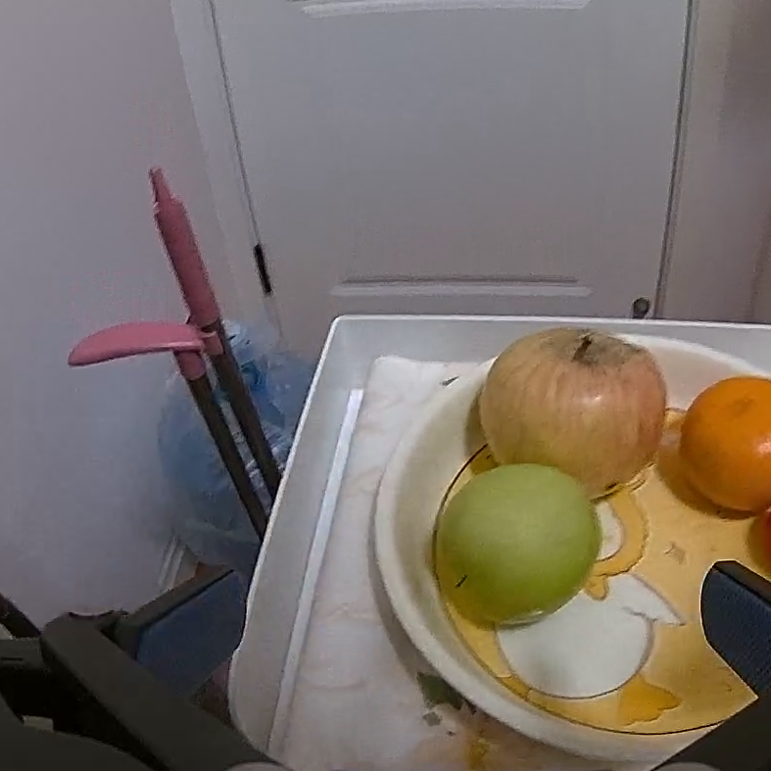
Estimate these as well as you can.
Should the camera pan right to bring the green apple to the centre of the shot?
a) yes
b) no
a)
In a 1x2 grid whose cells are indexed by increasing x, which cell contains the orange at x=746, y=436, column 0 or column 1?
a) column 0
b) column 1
b)
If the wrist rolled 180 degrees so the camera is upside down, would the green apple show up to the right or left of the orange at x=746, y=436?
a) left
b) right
b)
